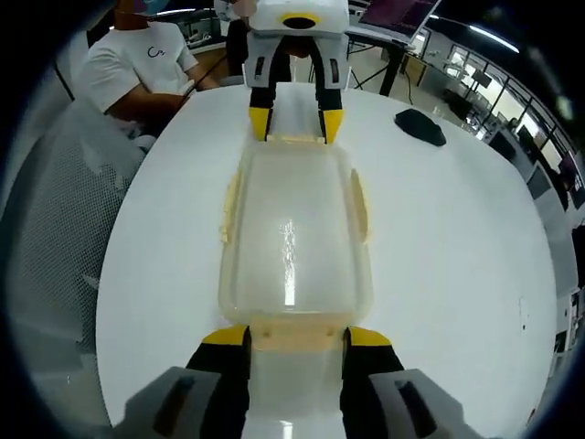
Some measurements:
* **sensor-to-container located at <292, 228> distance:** 157 millimetres
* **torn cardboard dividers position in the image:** No torn cardboard dividers in this image
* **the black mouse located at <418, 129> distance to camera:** 236 millimetres
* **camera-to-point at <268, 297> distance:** 131 millimetres
